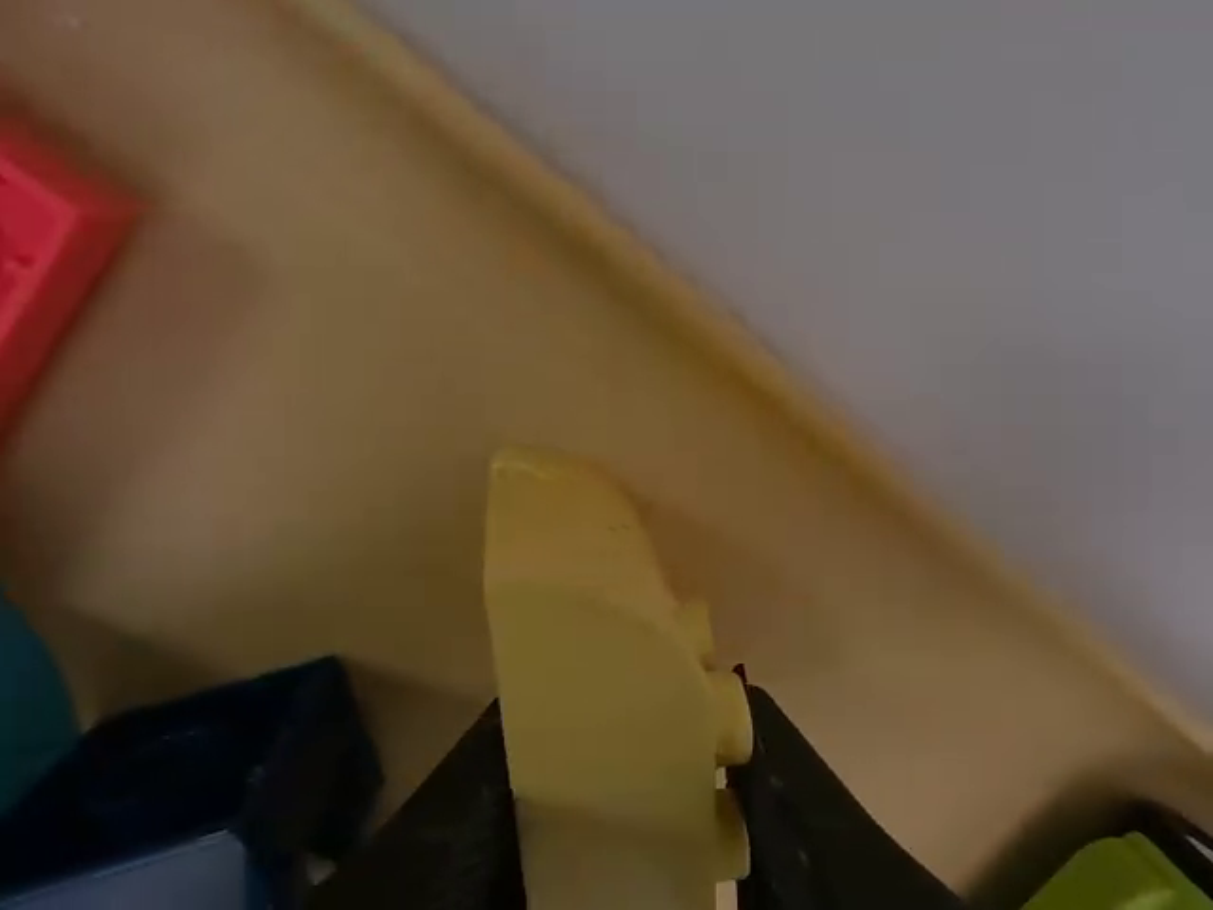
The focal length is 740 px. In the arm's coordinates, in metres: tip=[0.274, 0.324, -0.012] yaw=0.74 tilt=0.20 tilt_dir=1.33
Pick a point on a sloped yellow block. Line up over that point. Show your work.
Sloped yellow block: pixel (590, 702)
Where the gripper would land: (626, 730)
Gap right in the image ~ -0.006 m
Gap up in the image ~ 0.018 m
Image right, in the arm's axes = (cos(yaw), sin(yaw)) = (cos(0.74), sin(0.74)) = (0.738, 0.674)
Image up, in the arm's axes = (-sin(yaw), cos(yaw)) = (-0.674, 0.738)
Move = gap right * image right + gap up * image up = -0.006 * (0.738, 0.674) + 0.018 * (-0.674, 0.738) = (-0.017, 0.009) m
Goal = tip + move = (0.274, 0.324) + (-0.017, 0.009) = (0.257, 0.333) m
Length of the move = sqrt((-0.017)**2 + 0.009**2) = 0.019 m
Lined up before the move (within 0.02 m)? 0.019 < 0.02, so yes
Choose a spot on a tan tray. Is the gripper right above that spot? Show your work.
Tan tray: pixel (633, 254)
Where the gripper would land: (626, 730)
Gap right in the image ~ 0.002 m
Gap up in the image ~ 0.058 m
Image right, in the arm's axes = (cos(yaw), sin(yaw)) = (cos(0.74), sin(0.74)) = (0.738, 0.674)
Image up, in the arm's axes = (-sin(yaw), cos(yaw)) = (-0.674, 0.738)
Move = gap right * image right + gap up * image up = 0.002 * (0.738, 0.674) + 0.058 * (-0.674, 0.738) = (-0.038, 0.044) m
Goal = tip + move = (0.274, 0.324) + (-0.038, 0.044) = (0.236, 0.368) m
Length of the move = sqrt((-0.038)**2 + 0.044**2) = 0.058 m
Lined up (within 0.02 m)? 0.058 >= 0.02, so no
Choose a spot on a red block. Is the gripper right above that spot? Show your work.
Red block: pixel (48, 247)
Where the gripper would land: (626, 730)
Gap right in the image ~ -0.052 m
Gap up in the image ~ 0.060 m
Image right, in the arm's axes = (cos(yaw), sin(yaw)) = (cos(0.74), sin(0.74)) = (0.738, 0.674)
Image up, in the arm's axes = (-sin(yaw), cos(yaw)) = (-0.674, 0.738)
Move = gap right * image right + gap up * image up = -0.052 * (0.738, 0.674) + 0.060 * (-0.674, 0.738) = (-0.079, 0.009) m
Goal = tip + move = (0.274, 0.324) + (-0.079, 0.009) = (0.195, 0.333) m
Length of the move = sqrt((-0.079)**2 + 0.009**2) = 0.080 m
Lined up (within 0.02 m)? 0.080 >= 0.02, so no
